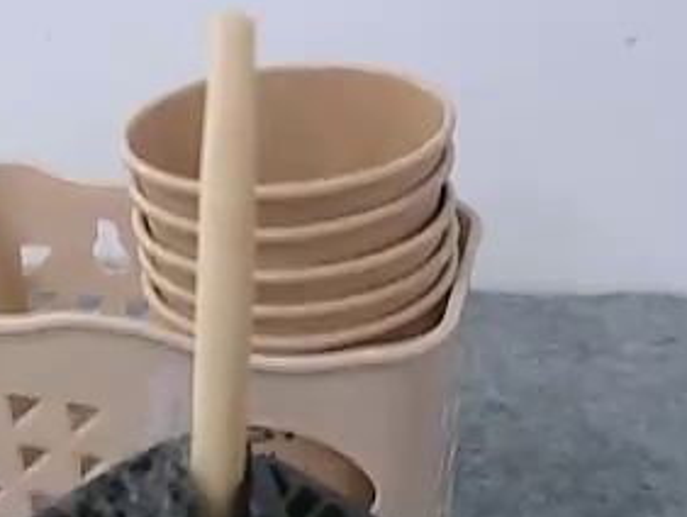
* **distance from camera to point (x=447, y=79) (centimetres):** 53.6
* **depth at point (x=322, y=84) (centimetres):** 26.7
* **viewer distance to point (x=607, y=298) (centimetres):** 55.3
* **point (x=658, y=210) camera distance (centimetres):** 54.8
